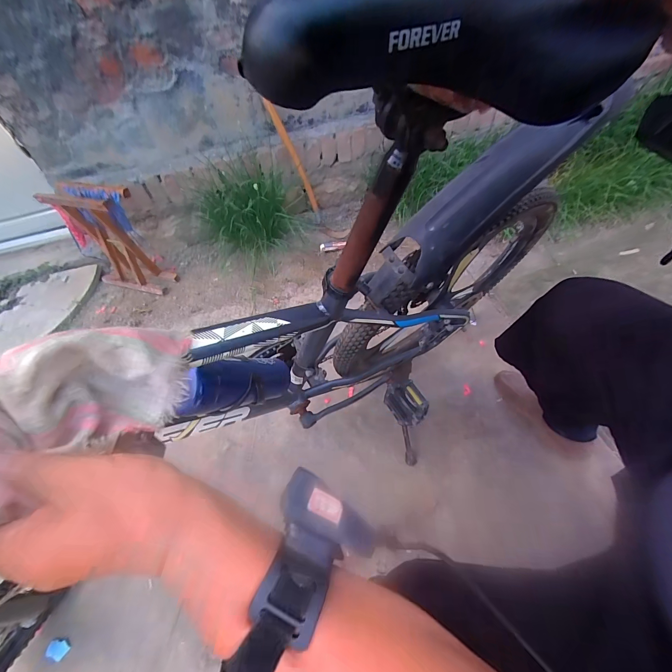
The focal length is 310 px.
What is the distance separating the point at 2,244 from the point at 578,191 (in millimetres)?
2181

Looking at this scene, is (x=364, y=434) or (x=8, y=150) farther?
(x=8, y=150)

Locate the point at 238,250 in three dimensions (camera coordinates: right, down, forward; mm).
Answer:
(-380, -333, 1208)

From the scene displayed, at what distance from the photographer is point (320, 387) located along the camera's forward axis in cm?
59.9

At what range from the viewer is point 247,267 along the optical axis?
1.138 m

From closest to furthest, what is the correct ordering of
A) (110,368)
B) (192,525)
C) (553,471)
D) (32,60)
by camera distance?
(192,525), (110,368), (553,471), (32,60)

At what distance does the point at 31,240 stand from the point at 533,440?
1963mm

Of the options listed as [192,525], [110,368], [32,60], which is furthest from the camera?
[32,60]

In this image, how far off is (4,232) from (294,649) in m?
1.843

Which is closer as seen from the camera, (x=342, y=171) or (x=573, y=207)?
(x=573, y=207)

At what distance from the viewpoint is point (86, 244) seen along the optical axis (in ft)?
3.795

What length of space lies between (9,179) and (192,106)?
792mm

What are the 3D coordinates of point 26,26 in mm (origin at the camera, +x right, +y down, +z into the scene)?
(-825, -825, 827)

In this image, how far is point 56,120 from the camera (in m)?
0.985

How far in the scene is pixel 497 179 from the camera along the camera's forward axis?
350 millimetres

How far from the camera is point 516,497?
0.664 metres

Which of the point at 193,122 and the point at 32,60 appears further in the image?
the point at 193,122

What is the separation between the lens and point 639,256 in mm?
997

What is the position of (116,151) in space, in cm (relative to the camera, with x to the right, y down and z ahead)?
(-76.6, -64.3, 108.0)

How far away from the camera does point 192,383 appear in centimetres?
32.5

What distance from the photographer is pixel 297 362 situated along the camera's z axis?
0.483 meters

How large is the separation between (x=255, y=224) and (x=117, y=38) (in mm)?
613

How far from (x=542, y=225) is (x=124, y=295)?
1.337 meters
